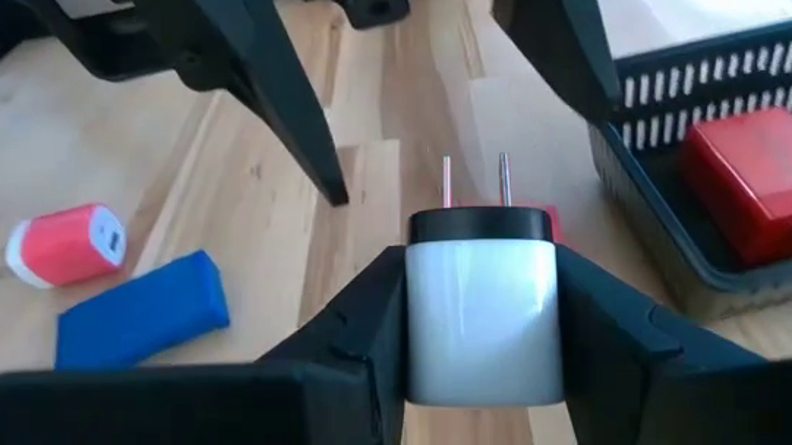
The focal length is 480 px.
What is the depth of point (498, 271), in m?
0.081
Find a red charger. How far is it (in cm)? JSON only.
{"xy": [773, 182], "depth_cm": 17.7}
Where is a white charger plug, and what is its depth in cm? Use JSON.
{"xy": [482, 306], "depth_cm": 7.9}
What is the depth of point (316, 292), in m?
0.208
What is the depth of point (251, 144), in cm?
28.8
